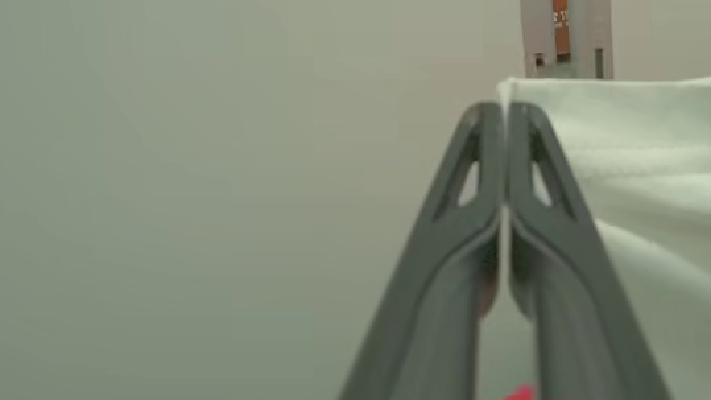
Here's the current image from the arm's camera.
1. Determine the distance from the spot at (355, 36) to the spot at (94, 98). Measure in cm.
20
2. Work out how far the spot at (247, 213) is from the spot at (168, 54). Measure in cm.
14
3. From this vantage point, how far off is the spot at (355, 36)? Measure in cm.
51
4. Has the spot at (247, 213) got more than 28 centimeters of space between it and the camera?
yes
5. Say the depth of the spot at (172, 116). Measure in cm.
53
